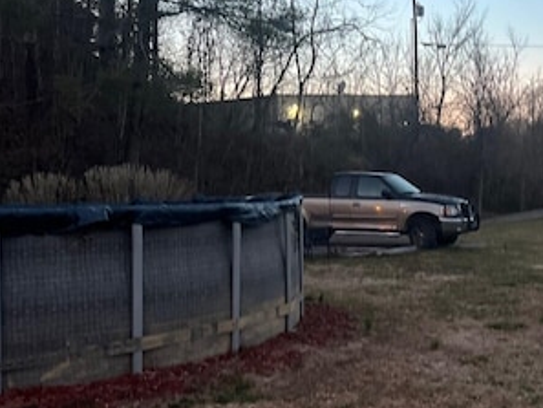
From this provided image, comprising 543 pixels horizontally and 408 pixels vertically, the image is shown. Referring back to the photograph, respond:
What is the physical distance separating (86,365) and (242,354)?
4.92ft

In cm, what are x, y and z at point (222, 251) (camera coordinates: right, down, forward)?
(-41, 41, 678)

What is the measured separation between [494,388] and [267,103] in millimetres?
24367

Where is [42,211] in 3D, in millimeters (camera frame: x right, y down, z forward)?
(-1596, 53, 5696)

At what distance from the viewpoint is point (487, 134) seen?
34660mm

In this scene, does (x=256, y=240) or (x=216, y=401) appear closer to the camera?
(x=216, y=401)

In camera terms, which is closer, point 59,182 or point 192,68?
point 59,182

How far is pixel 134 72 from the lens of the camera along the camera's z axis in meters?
20.0

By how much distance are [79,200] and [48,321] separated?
560cm

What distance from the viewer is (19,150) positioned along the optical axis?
2091 centimetres

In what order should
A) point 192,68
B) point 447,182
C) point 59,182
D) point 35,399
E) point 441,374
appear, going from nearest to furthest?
point 35,399, point 441,374, point 59,182, point 192,68, point 447,182

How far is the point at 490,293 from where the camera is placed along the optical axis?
10.9 meters

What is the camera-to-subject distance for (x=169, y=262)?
634 centimetres

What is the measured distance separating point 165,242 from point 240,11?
594 inches

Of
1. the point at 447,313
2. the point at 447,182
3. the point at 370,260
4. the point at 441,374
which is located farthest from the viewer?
the point at 447,182

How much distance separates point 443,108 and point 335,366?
3238 centimetres

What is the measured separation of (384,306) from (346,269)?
3627 millimetres

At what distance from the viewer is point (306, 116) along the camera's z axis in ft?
108

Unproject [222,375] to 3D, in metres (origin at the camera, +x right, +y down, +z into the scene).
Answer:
(-0.38, 1.37, 6.26)

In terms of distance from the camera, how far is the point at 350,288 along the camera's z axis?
11.3 meters

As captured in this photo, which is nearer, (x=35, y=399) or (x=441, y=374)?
(x=35, y=399)

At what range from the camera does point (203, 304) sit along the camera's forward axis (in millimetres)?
6658

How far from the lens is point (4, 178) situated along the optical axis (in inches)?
783
